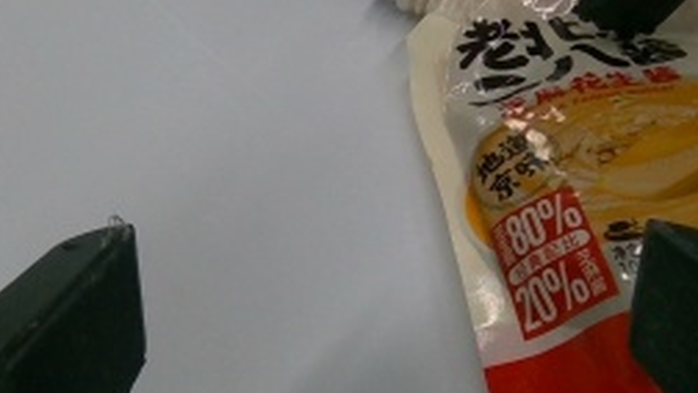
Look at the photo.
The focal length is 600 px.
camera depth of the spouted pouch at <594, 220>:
134 mm
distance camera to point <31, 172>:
193 mm
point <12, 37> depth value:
233 mm
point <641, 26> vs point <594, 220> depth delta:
38 mm
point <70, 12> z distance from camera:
237 mm
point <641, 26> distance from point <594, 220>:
71 mm
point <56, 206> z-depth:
184 mm
